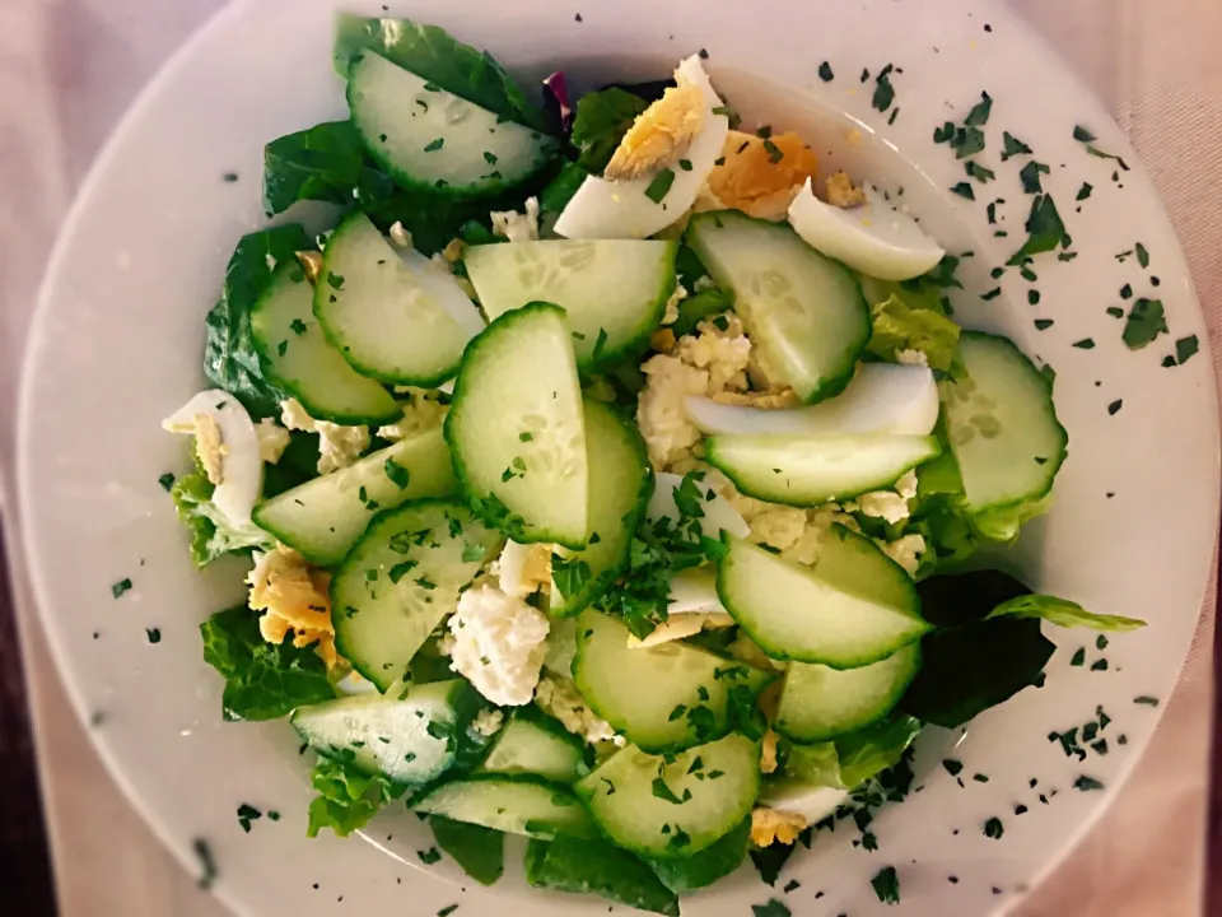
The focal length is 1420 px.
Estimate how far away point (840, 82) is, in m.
0.298
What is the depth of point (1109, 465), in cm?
30.7
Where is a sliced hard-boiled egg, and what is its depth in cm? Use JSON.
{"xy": [842, 412], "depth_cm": 29.3}
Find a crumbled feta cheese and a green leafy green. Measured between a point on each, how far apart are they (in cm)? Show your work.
Crumbled feta cheese: at (498, 645), depth ≈ 29.1 cm
Green leafy green: at (437, 64), depth ≈ 29.5 cm
Difference in the image plane ≈ 12.1 cm
Depth difference = 29.5 − 29.1 = 0.4 cm
Total distance = √(difference in the image plane² + depth difference²) = √(12.1² + 0.4²) = 12.1 cm
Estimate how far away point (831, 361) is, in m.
0.292
